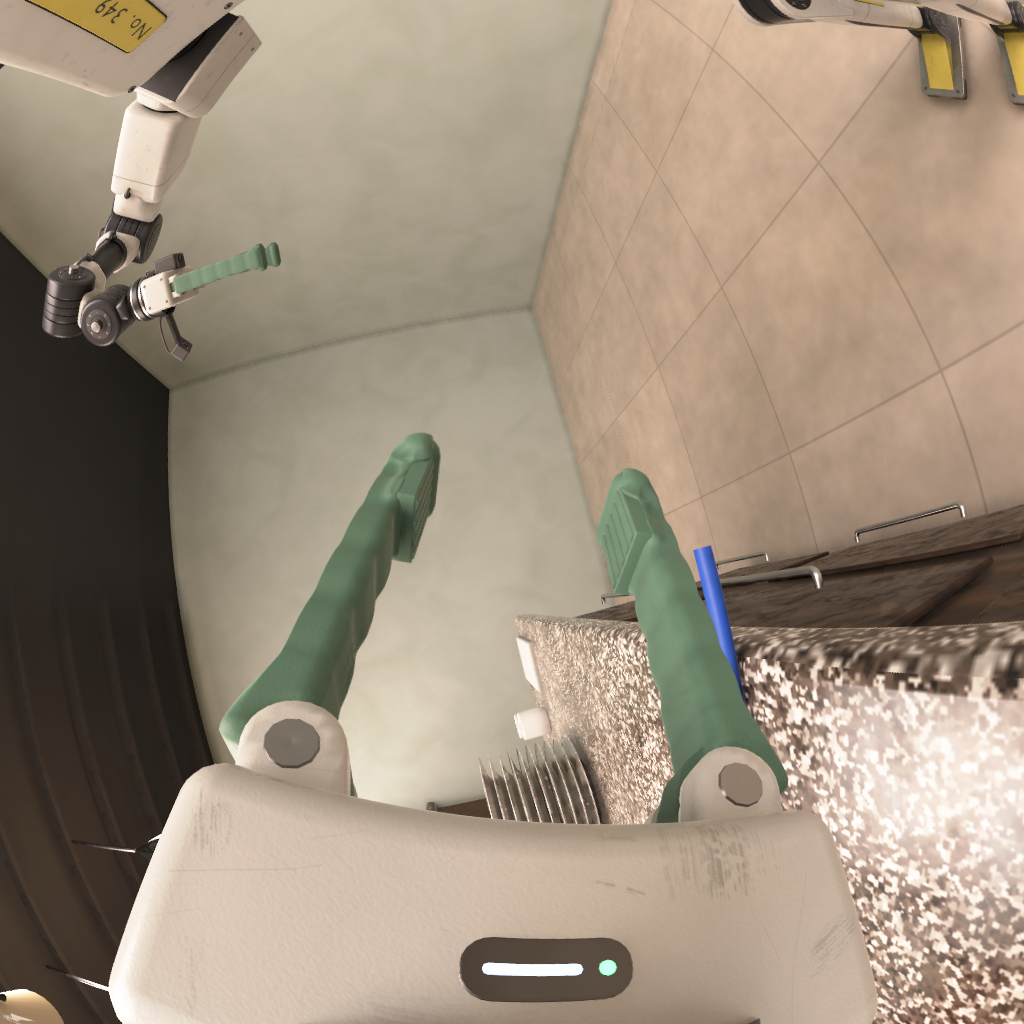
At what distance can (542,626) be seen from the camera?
0.979 metres

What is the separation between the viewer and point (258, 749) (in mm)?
60

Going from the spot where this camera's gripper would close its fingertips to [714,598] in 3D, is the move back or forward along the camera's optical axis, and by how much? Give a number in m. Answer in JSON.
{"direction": "forward", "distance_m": 0.089}

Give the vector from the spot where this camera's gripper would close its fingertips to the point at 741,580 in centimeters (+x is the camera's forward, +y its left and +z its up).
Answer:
(46.2, -33.4, -10.8)

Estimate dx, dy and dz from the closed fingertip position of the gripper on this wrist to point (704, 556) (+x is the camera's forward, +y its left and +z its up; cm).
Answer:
(9.3, -11.2, -3.4)

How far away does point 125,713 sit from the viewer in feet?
5.942

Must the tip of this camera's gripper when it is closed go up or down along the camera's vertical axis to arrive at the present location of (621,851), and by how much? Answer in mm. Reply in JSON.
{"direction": "down", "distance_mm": 50}

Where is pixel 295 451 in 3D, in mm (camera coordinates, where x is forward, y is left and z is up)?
(3215, 1582, 442)

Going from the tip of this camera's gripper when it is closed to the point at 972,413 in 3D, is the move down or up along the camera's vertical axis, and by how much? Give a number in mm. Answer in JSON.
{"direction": "up", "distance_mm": 192}

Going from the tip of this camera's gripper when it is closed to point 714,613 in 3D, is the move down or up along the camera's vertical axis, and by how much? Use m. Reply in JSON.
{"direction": "down", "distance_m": 0.069}

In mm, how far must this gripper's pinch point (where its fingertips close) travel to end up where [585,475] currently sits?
3186

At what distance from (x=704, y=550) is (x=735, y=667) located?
0.075 m

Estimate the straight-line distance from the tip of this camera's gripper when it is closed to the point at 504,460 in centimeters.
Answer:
320.7

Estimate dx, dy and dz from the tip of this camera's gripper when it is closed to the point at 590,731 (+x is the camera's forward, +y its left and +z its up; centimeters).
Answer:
(53.9, -12.5, -36.7)

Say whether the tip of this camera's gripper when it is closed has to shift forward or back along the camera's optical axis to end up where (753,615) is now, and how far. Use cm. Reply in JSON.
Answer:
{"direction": "forward", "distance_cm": 39.9}

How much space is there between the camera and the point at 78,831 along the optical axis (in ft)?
3.912

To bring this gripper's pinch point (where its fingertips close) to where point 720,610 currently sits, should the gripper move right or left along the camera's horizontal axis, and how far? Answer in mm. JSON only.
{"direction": "right", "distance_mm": 122}

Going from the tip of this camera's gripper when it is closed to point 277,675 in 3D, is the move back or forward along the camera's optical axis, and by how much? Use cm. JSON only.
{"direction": "back", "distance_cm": 10.0}
